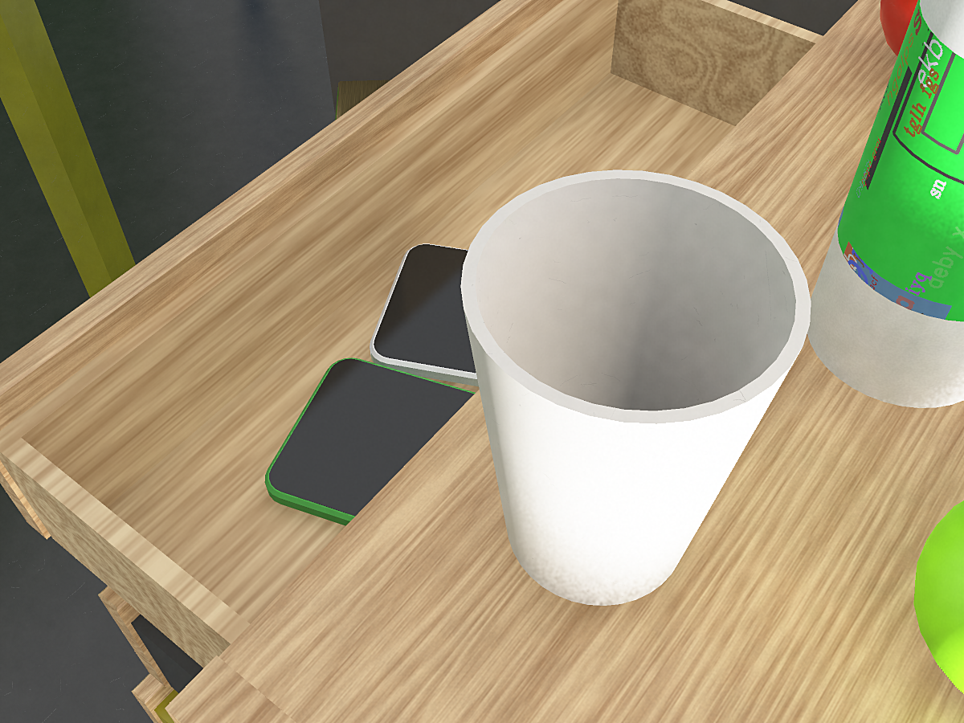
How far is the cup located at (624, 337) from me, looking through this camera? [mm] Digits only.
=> 265
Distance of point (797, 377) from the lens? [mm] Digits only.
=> 319
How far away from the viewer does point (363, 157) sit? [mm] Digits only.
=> 442
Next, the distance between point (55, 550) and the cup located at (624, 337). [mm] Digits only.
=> 1818
